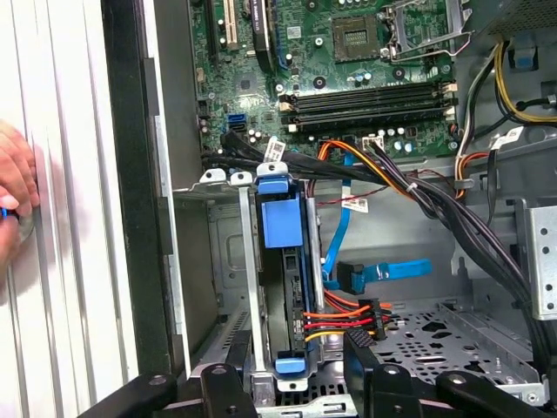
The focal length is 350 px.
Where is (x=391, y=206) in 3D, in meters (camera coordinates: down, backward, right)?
(-0.006, -0.346, 0.115)

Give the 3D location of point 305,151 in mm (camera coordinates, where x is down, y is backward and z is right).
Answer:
(-59, -332, 27)

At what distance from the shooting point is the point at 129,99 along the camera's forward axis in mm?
182

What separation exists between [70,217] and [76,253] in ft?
0.13

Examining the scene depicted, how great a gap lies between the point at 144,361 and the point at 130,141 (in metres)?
0.12

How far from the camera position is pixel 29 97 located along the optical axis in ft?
1.22

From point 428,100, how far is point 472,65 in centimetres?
6.0

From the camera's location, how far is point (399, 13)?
318mm

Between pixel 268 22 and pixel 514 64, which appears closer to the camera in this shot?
pixel 268 22

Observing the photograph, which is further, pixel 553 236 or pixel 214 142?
pixel 214 142

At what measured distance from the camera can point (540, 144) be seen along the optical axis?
0.683 ft

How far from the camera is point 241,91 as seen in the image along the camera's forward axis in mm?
335

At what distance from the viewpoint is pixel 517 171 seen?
0.24 m

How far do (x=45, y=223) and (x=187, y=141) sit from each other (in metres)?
0.21

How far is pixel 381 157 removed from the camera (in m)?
0.28

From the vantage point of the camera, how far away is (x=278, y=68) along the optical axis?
1.086ft

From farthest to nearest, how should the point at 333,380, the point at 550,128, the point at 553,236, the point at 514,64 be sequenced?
the point at 514,64 > the point at 550,128 > the point at 333,380 > the point at 553,236

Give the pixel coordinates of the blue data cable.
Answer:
(387, 271)
